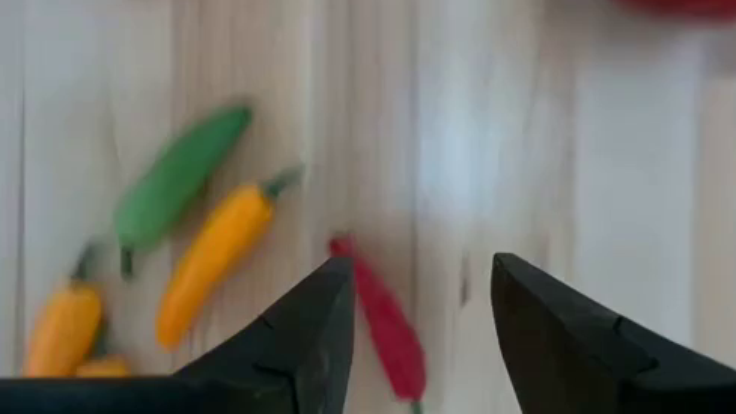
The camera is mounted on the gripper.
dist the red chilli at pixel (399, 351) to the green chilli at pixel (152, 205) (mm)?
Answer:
88 millimetres
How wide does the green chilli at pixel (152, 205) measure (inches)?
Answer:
0.6 inches
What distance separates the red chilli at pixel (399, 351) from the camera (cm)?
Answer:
15.7 centimetres
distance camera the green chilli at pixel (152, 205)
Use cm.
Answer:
14.3 centimetres
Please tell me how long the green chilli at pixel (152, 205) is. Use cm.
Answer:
5.4 centimetres
